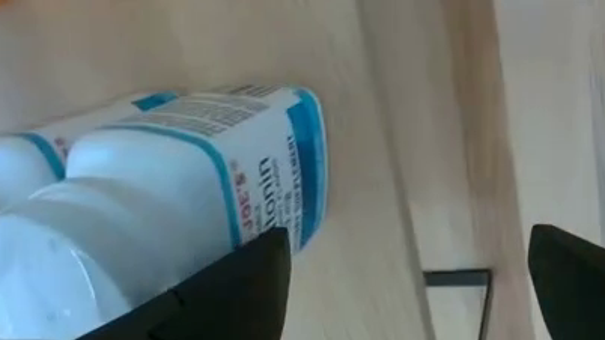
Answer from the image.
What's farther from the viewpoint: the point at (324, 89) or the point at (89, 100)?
The point at (89, 100)
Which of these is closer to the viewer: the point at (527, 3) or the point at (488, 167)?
The point at (527, 3)
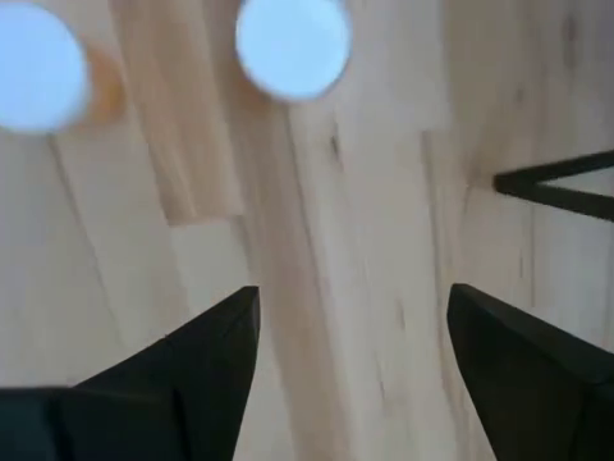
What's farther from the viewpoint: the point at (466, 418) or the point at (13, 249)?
The point at (466, 418)
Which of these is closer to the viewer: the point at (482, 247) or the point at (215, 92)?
The point at (215, 92)
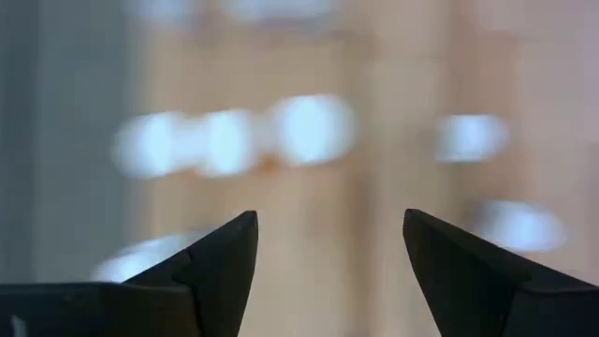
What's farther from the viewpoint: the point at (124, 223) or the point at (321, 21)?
The point at (124, 223)
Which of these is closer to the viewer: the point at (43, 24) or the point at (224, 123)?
The point at (224, 123)
